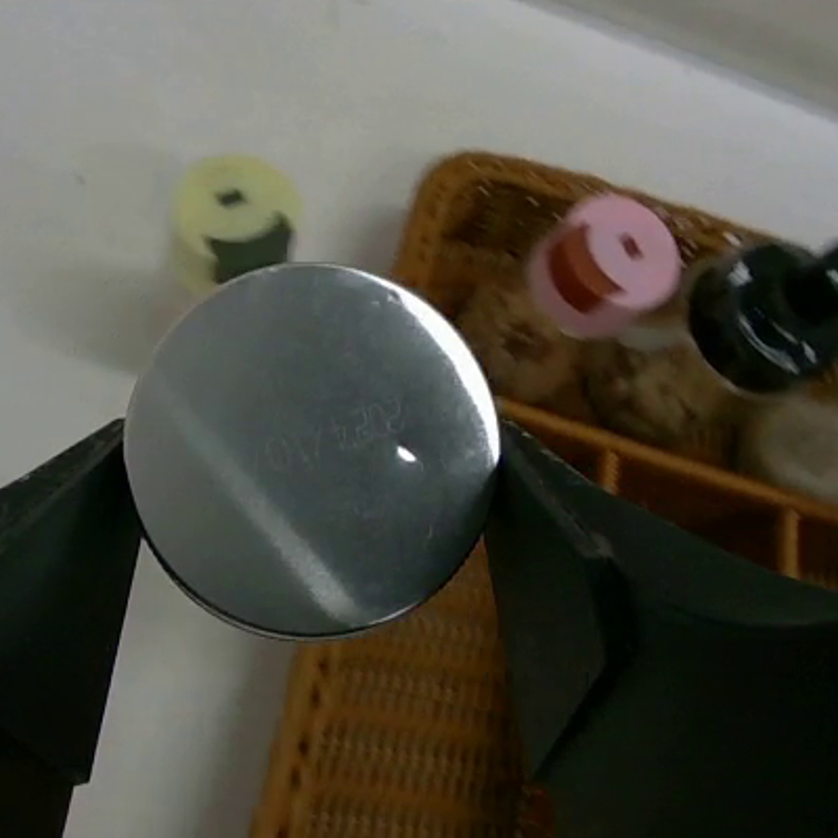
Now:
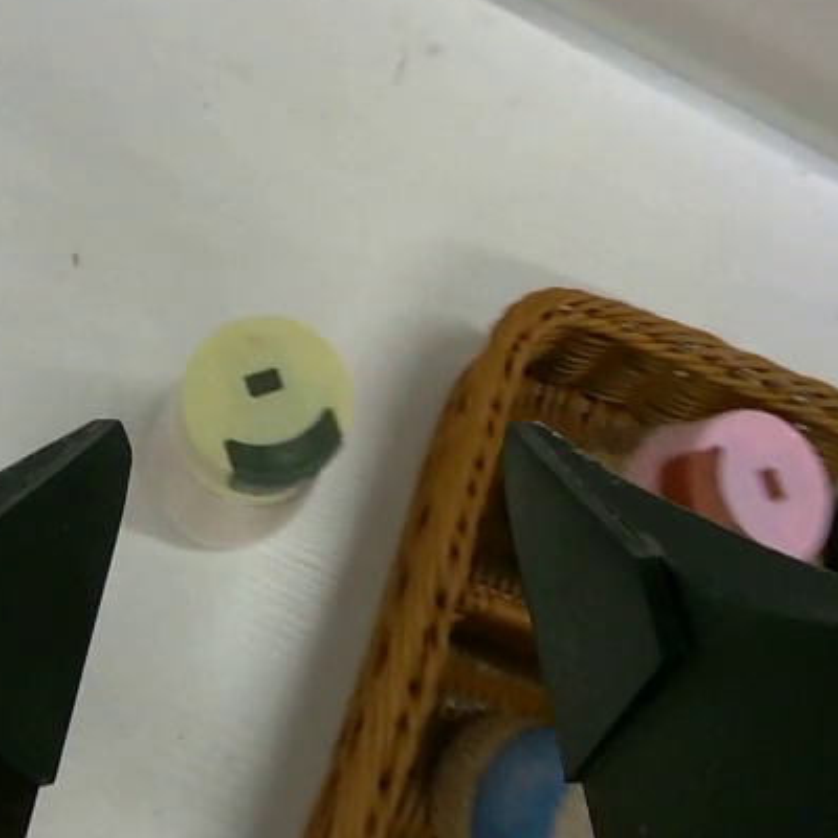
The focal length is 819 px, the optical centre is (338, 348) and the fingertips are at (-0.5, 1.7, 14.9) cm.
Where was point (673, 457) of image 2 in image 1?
[556, 243]
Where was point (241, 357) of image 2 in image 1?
[211, 181]
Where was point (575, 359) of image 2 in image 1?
[490, 213]
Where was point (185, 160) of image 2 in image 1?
[160, 96]
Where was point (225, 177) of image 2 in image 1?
[195, 106]
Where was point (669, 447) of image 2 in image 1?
[553, 239]
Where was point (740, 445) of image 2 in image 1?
[602, 219]
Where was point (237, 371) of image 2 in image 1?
[208, 190]
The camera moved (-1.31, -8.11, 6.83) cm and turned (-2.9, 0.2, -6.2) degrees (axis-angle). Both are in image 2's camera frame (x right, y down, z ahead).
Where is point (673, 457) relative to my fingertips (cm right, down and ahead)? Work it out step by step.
Same point in image 1: (556, 243)
Lens distortion: small
With the camera's turn undone = (556, 243) rotated by (2.9, -0.2, 6.2) degrees = (567, 225)
Shift in y = 225 − 457 = -232 px
Pixels from centre = 225 − 348 = -123 px
Depth = (focal length × move down − pixels from centre × move ahead) ÷ shift = (819 × (-8.11) − (-123) × 6.83) ÷ (-232) = (-6642.09 − (-840.09)) ÷ (-232) = -5802 ÷ (-232) = 25.0 cm
Right of the camera = (x − centre x) × depth ÷ focal length = (673 − 338) × 25.0 ÷ 819 = 10.2 cm
Down from the camera = (y − centre y) × depth ÷ focal length = (457 − 348) × 25.0 ÷ 819 = 3.3 cm
From the fingertips = (right, down, depth) − fingertips = (10.2, 3.3, 25.0) − (-0.5, 1.7, 14.9) = (10.7, 1.6, 10.1) cm
Would closing now pinch that exact spot? no
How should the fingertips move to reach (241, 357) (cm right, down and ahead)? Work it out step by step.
Same point in image 1: (211, 181)
Lens distortion: small
With the camera's turn undone = (211, 181) rotated by (2.9, -0.2, 6.2) degrees = (228, 124)
Shift in y = 124 − 357 = -233 px
Pixels from centre = 124 − 348 = -224 px
Depth = (focal length × move down − pixels from centre × move ahead) ÷ shift = (819 × (-8.11) − (-224) × 6.83) ÷ (-233) = (-6642.09 − (-1529.92)) ÷ (-233) = -5112.17 ÷ (-233) = 21.9 cm
Right of the camera = (x − centre x) × depth ÷ focal length = (241 − 338) × 21.9 ÷ 819 = -2.6 cm
Down from the camera = (y − centre y) × depth ÷ focal length = (357 − 348) × 21.9 ÷ 819 = 0.2 cm
From the fingertips = (right, down, depth) − fingertips = (-2.6, 0.2, 21.9) − (-0.5, 1.7, 14.9) = (-2.1, -1.5, 7.0) cm
Would closing now pinch that exact spot? no
